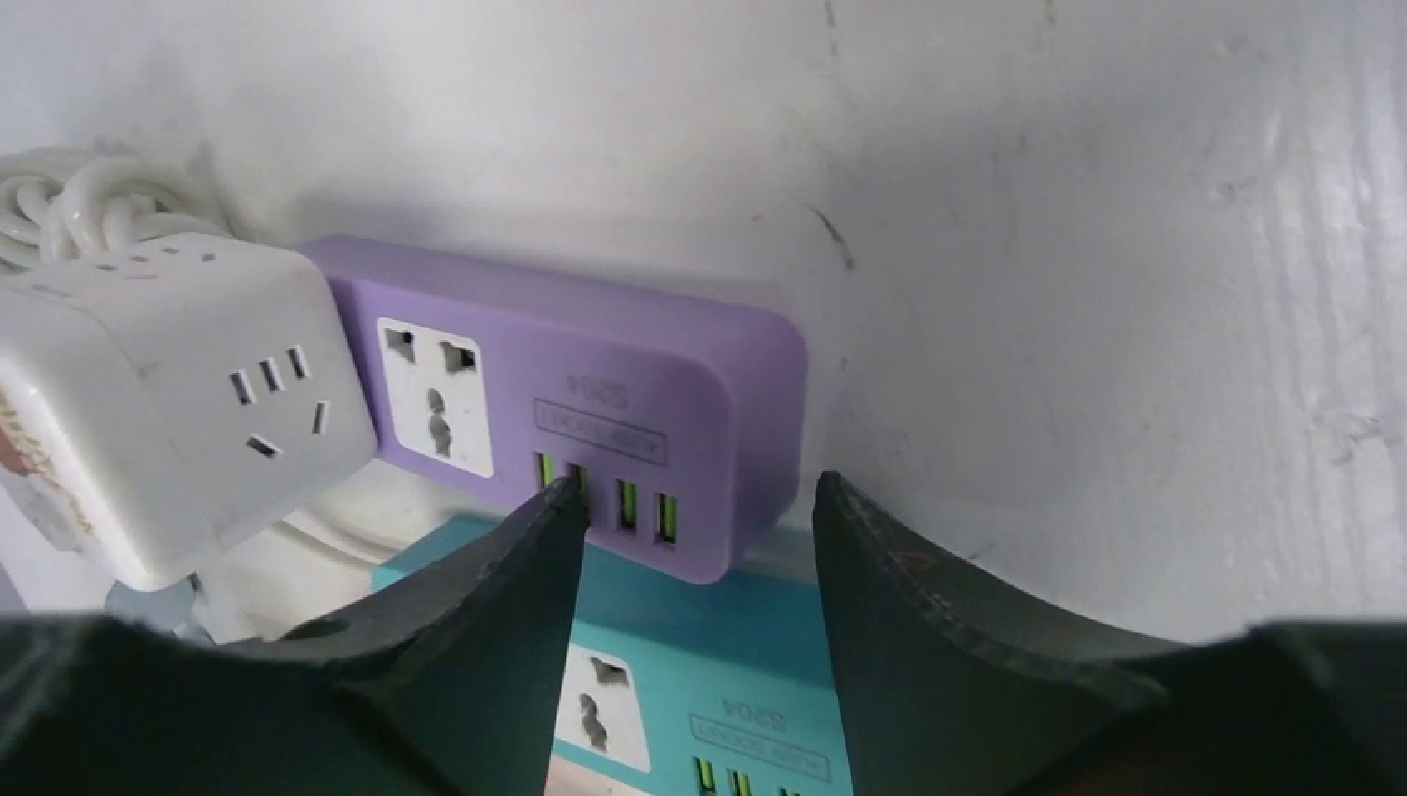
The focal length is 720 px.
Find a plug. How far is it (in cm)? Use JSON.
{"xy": [545, 377], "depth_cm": 14.0}
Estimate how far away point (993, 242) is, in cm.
12.1
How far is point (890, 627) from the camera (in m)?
0.087
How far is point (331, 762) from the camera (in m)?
0.053
